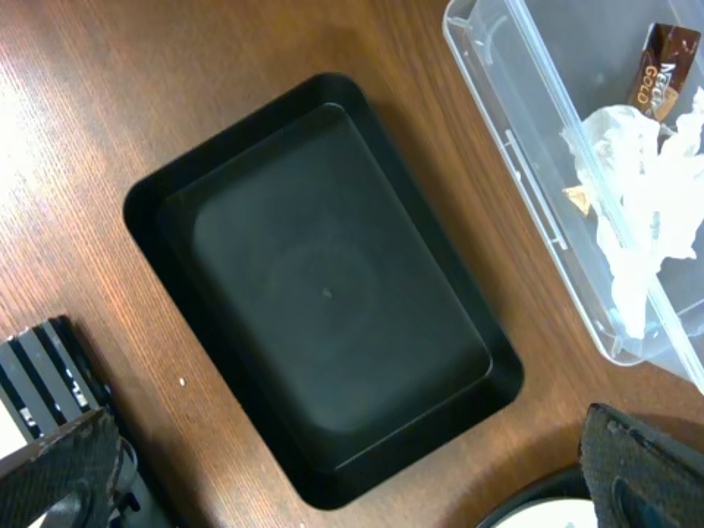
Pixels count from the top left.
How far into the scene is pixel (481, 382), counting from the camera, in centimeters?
38.0 cm
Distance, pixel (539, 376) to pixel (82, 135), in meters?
0.402 m
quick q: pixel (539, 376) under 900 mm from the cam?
yes
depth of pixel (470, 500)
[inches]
15.2 in
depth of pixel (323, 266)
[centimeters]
37.0 cm
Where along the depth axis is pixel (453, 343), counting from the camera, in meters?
0.378 m
